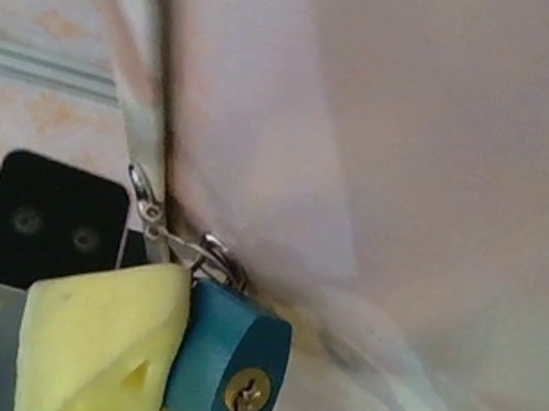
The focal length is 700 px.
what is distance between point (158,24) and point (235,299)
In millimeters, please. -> 46 mm
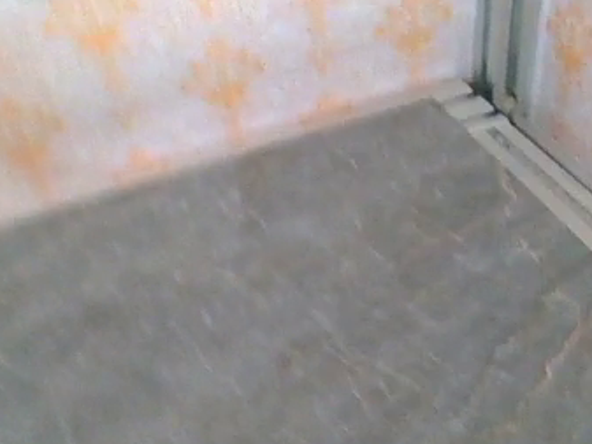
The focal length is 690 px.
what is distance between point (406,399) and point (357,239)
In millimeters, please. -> 111 mm
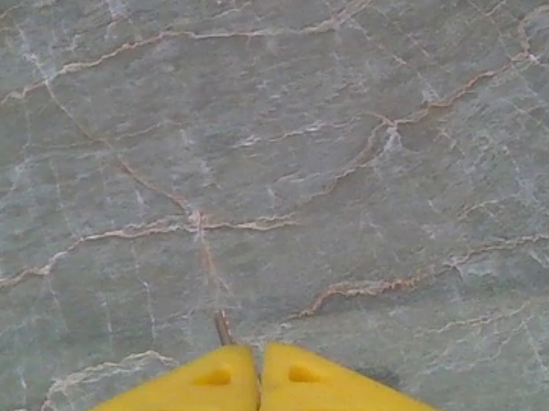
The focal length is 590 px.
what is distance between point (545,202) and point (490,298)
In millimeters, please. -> 34 mm
